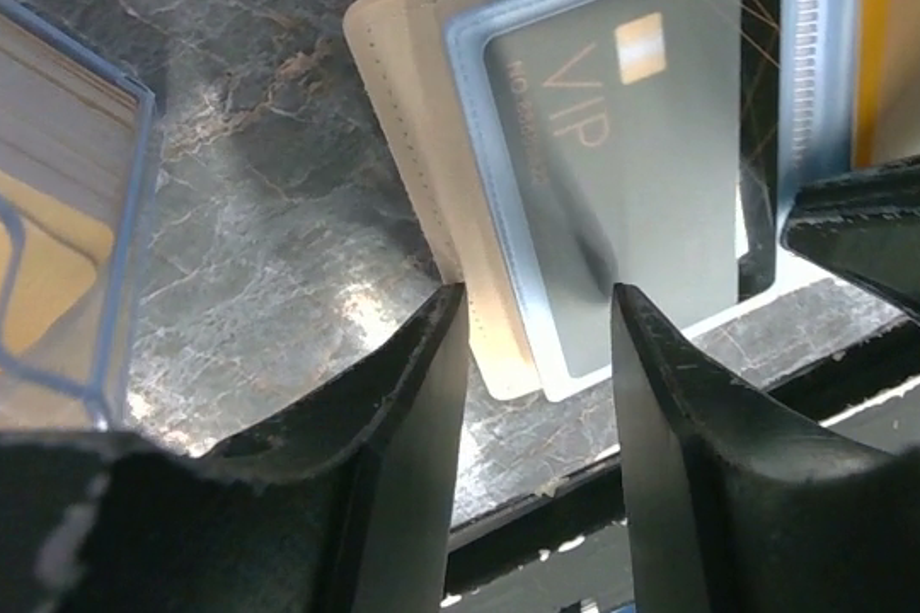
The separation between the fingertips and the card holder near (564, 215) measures twenty-one millimetres.
